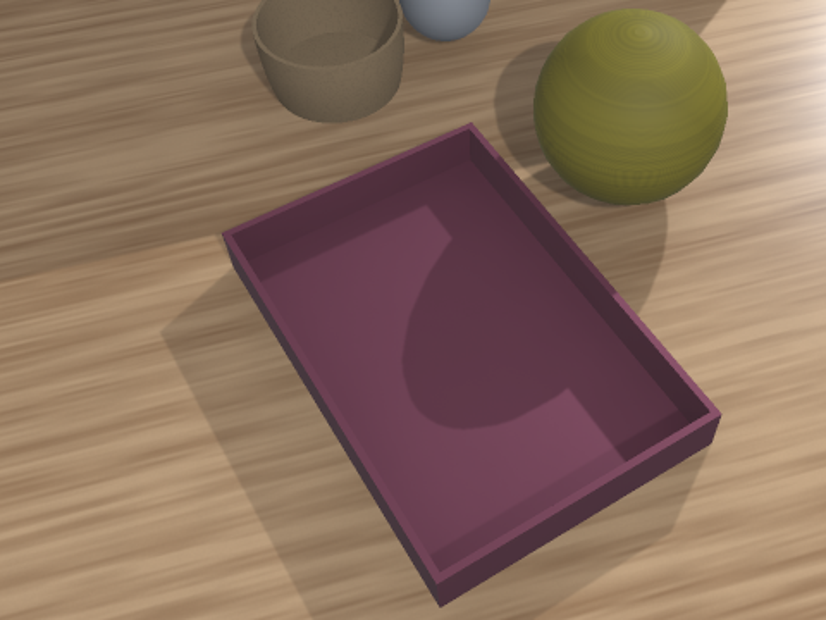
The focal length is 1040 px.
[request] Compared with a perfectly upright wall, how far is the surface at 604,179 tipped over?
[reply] 4 deg
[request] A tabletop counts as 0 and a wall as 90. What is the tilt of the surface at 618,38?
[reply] 11 deg
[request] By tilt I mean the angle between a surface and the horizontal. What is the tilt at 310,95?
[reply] 85 deg
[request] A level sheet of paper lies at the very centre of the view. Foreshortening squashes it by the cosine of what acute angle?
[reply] 36 deg
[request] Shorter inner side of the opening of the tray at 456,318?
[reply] 10 centimeters
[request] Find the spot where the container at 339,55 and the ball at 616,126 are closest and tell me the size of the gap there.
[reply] 6 centimeters
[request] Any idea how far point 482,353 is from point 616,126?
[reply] 9 centimeters
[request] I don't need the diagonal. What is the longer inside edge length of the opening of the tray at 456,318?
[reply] 15 centimeters
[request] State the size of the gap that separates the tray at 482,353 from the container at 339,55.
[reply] 4 centimeters
